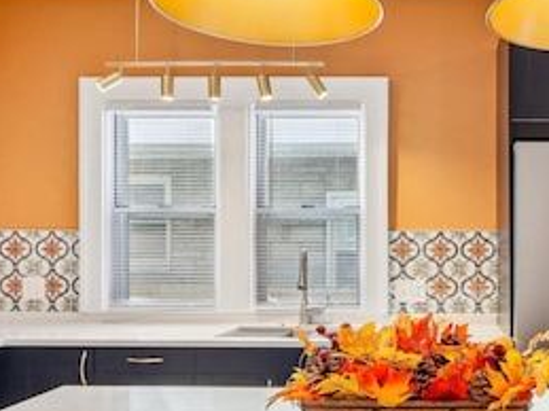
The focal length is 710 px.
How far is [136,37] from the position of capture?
12.9 ft

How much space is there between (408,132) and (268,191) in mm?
789

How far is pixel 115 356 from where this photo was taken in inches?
128

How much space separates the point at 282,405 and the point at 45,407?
21.5 inches

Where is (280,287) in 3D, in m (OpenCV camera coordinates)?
(0.05, 0.42, 3.74)

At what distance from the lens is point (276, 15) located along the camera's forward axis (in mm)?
1416

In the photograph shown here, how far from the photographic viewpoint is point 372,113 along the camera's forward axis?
3595mm

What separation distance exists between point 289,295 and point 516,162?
1410 millimetres

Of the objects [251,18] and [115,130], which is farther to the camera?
[115,130]

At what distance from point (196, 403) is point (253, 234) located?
2.02m

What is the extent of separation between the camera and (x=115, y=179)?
13.1ft

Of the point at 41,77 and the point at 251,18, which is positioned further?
the point at 41,77

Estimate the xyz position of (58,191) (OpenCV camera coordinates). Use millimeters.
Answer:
(-1079, -65, 4025)

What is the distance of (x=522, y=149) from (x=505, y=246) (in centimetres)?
49

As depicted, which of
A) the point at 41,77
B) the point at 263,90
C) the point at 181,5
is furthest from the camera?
the point at 41,77

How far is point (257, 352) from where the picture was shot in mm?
3120

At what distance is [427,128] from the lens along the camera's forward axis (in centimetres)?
358

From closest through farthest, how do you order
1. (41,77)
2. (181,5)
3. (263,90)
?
1. (181,5)
2. (263,90)
3. (41,77)

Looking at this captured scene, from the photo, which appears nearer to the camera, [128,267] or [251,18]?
[251,18]

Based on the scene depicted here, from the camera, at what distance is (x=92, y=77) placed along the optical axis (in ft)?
13.1

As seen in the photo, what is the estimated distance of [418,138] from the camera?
359 centimetres

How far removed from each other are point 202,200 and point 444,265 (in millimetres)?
1299

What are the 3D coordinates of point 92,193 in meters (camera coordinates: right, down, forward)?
(-0.89, -0.05, 3.91)
